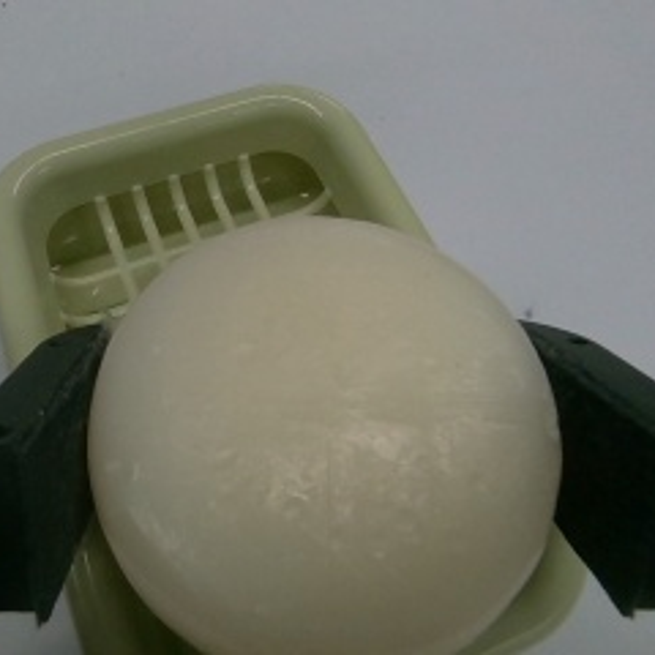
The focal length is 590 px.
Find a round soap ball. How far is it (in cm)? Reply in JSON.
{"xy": [326, 451], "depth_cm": 6.8}
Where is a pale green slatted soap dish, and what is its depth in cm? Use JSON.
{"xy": [105, 200], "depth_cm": 13.5}
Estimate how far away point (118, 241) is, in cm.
13.7
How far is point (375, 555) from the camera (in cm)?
6.5
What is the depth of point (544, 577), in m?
0.08
